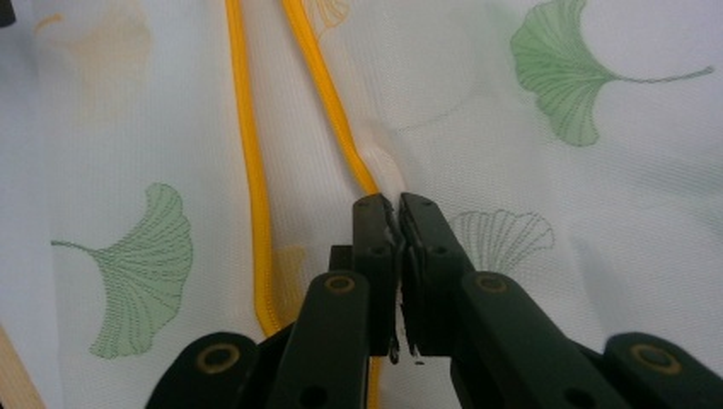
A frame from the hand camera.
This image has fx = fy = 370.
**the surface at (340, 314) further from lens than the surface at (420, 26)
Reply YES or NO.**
NO

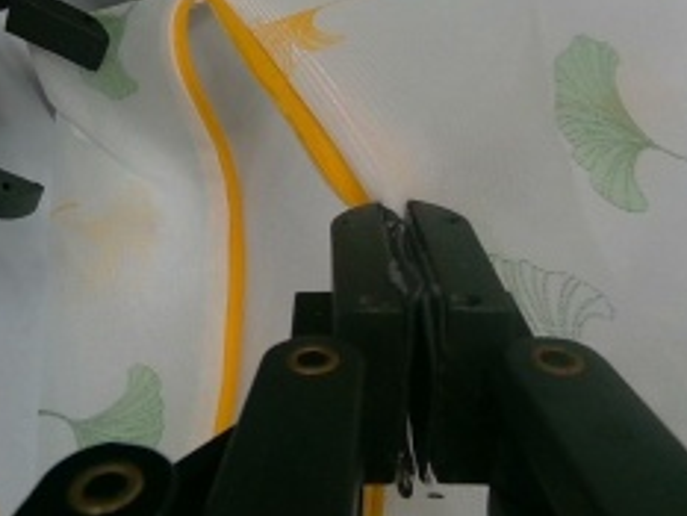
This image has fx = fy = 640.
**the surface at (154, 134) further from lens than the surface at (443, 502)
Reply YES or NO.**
YES

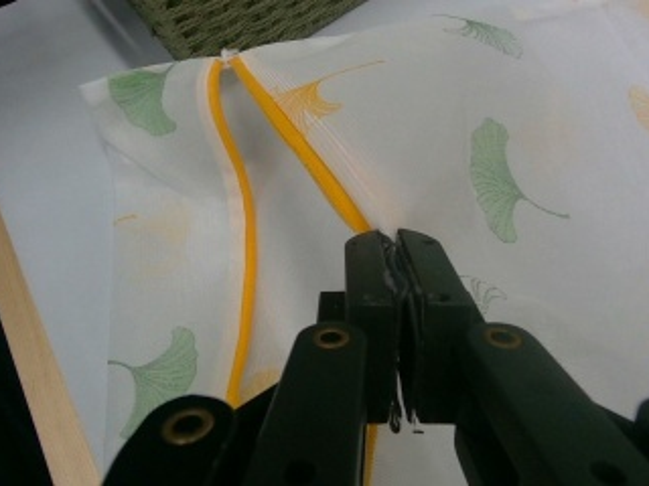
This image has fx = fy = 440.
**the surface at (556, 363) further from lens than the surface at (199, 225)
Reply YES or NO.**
NO

